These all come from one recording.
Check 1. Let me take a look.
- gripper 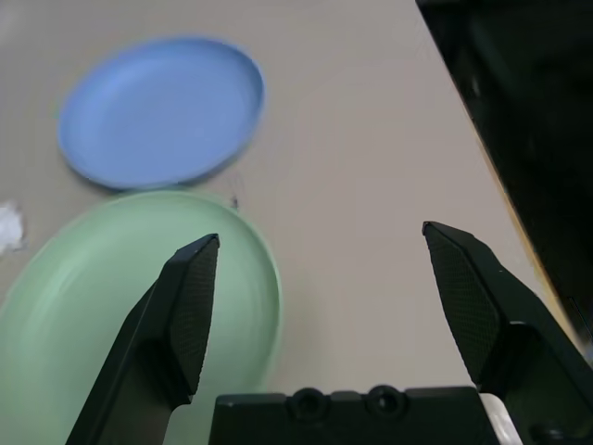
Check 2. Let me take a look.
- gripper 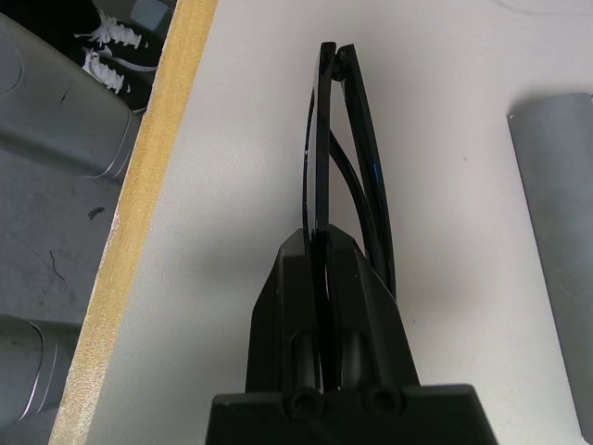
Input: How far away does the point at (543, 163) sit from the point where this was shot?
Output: about 169mm
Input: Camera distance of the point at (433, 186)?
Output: about 162mm
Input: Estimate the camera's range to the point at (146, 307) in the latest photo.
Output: about 133mm
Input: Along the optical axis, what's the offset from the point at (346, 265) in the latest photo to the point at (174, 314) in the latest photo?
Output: about 31mm
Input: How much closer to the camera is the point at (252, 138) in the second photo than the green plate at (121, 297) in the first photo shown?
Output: 108mm
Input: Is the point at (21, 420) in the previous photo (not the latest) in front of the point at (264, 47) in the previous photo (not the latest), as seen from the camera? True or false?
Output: true
